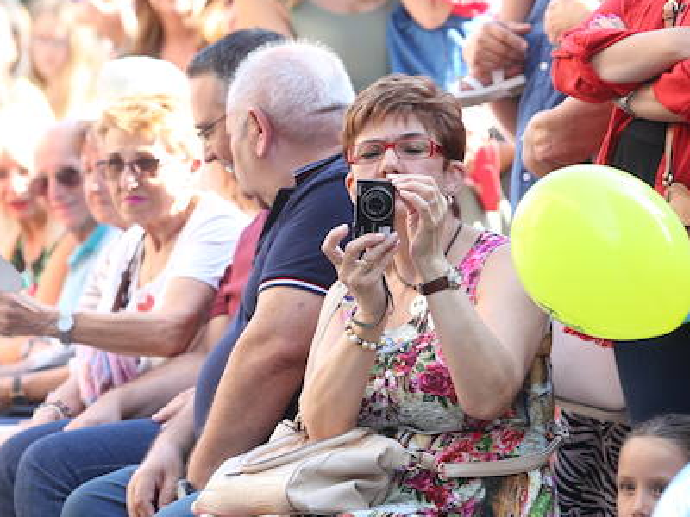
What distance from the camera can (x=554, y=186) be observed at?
841 centimetres

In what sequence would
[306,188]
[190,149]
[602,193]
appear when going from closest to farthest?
[602,193] < [306,188] < [190,149]

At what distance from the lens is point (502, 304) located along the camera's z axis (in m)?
9.11

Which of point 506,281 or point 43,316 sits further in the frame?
point 43,316

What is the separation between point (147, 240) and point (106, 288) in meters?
0.28

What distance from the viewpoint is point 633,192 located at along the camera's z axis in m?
8.28

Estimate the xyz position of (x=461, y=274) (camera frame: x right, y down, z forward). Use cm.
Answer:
(24, 3, 932)

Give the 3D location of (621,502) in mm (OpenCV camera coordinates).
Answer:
(556, 490, 8982)

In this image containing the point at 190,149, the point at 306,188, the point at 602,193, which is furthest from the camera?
the point at 190,149

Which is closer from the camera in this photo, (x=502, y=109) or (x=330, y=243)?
(x=330, y=243)

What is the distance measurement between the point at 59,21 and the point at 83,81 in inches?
24.9

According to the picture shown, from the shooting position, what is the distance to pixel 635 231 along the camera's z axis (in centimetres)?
816

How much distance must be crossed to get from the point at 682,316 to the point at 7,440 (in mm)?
3892

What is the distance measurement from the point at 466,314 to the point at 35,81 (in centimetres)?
1045

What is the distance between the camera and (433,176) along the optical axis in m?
9.31

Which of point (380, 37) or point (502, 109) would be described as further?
point (380, 37)

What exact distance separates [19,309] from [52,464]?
40 centimetres

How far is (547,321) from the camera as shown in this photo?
922 centimetres

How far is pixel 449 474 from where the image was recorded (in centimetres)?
918

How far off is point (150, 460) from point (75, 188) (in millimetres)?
3241

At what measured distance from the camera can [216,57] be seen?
11624mm

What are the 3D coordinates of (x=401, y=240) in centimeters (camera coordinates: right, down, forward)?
(12, -4, 931)

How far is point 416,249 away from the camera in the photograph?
863 cm
